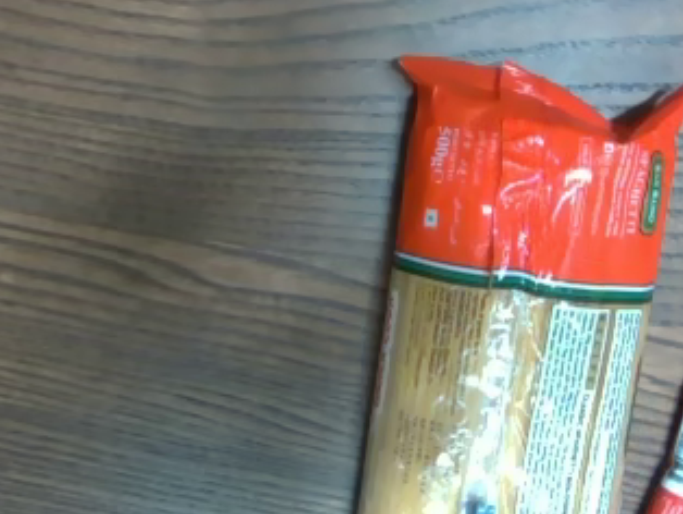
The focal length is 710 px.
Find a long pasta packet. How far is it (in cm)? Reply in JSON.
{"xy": [523, 382], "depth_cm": 21.4}
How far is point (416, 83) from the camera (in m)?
0.23
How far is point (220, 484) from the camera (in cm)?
25.9
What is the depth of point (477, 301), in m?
0.21
